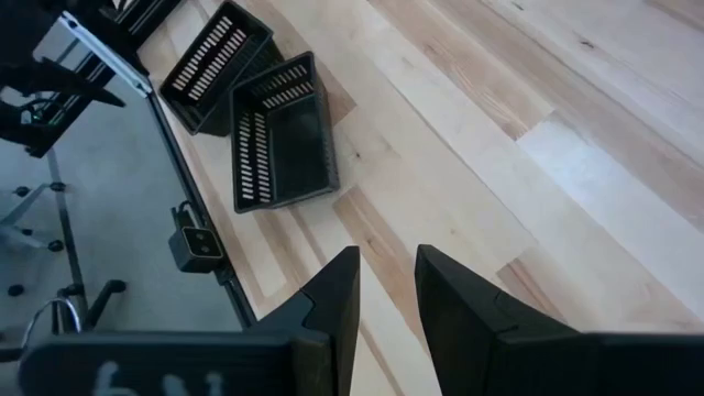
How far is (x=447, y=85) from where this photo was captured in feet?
1.190

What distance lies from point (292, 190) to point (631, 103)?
0.332 m

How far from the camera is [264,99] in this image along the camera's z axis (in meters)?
0.433

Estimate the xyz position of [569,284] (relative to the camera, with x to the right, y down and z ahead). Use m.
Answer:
(0.170, 0.066, 0.281)

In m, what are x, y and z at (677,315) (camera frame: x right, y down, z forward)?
(0.228, 0.080, 0.250)

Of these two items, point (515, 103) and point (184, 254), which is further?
point (184, 254)

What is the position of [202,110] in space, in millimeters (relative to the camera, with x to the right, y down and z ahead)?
(-216, -130, 507)

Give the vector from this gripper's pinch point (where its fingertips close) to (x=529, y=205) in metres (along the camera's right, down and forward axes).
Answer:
(0.140, -0.016, 0.197)

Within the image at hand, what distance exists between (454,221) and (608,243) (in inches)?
4.71

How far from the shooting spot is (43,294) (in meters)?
2.046

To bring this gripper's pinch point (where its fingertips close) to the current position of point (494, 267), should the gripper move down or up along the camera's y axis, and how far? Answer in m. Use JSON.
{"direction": "down", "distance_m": 0.038}

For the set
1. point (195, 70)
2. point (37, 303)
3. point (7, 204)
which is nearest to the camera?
point (195, 70)

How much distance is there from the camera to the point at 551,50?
12.87 inches

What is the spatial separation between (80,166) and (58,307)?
0.873 metres

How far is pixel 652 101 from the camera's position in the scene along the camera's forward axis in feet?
0.933

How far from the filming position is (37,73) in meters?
0.324

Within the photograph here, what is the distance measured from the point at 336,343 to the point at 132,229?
83.02 inches

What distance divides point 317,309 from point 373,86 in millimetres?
367

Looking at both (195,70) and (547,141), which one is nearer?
(547,141)

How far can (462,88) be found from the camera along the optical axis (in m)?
0.355

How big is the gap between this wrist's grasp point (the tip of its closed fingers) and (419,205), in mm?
244

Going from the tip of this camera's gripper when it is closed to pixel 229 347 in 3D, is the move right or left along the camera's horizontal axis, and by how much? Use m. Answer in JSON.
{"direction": "left", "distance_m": 0.023}

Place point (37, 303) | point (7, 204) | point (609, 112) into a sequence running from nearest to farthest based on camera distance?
point (609, 112) → point (37, 303) → point (7, 204)

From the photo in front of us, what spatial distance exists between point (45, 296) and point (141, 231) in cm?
83.5

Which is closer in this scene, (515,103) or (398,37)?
(515,103)

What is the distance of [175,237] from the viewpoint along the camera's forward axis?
1.303 feet

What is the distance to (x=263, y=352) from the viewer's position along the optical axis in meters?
0.034
